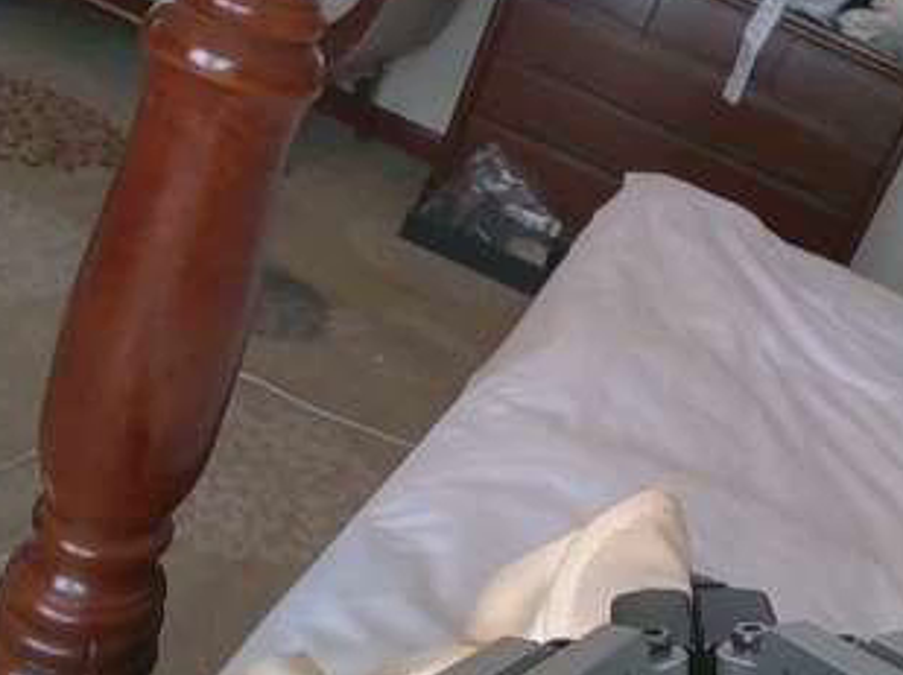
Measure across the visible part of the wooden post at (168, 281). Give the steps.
Actual span ≈ 8.6 cm
Edges: (87, 259), (253, 306)
Span in pixels = √((253 - 87)² + (306 - 259)²) = 173 px
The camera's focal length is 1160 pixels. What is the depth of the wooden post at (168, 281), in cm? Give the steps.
Distance from the camera = focal length × actual span / span in pixels = 1160 × 8.6 / 173 = 57.7 cm
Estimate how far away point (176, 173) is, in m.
0.572
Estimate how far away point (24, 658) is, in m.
0.668
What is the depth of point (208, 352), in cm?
62.3
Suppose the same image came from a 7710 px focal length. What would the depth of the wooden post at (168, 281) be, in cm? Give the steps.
Distance from the camera = focal length × actual span / span in pixels = 7710 × 8.6 / 173 = 383.3 cm
